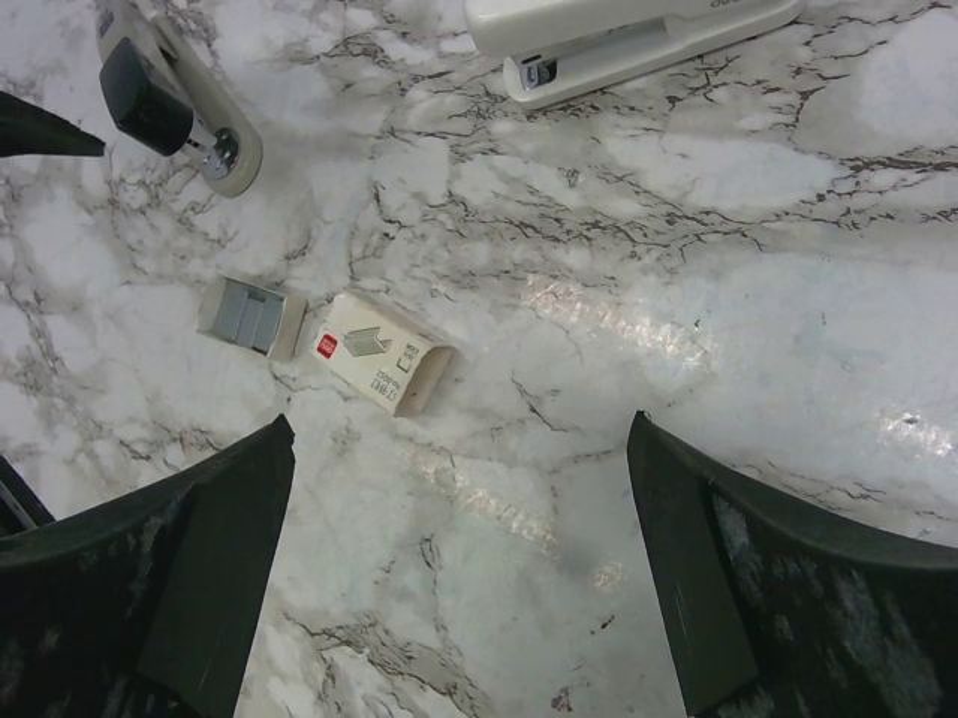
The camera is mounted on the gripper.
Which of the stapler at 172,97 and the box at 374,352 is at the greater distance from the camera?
stapler
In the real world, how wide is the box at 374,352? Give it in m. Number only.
0.034
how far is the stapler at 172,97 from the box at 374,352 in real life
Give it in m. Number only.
0.158
